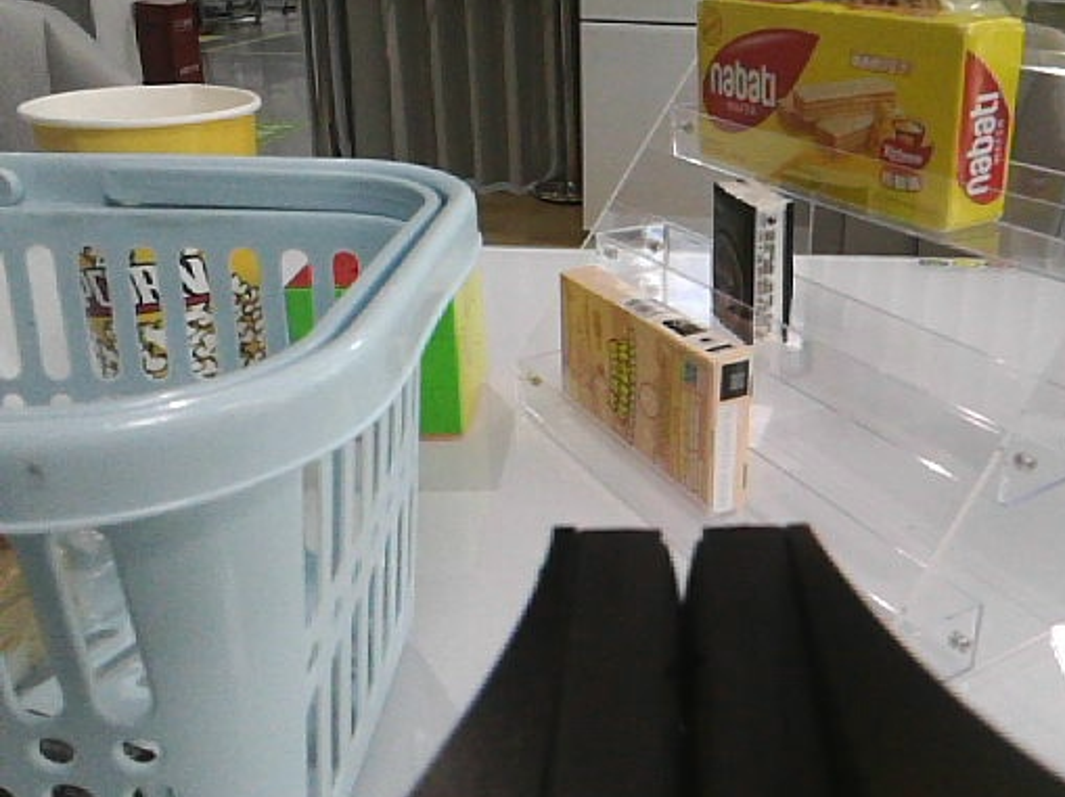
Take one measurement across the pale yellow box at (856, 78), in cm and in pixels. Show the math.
Physical size ~ 9.1 cm
Edges: (846, 201), (862, 7)
Size in pixels = sqrt((862 - 846)**2 + (201 - 7)**2) = 195 px
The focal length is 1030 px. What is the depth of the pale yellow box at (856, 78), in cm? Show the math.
Distance from the camera = focal length * physical size / size in pixels = 1030 * 9.1 / 195 = 48.1 cm
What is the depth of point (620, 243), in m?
0.615
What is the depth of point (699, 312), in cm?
54.8
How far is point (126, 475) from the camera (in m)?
0.189
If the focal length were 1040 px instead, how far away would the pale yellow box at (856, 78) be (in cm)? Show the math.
Distance from the camera = focal length * physical size / size in pixels = 1040 * 9.1 / 195 = 48.5 cm
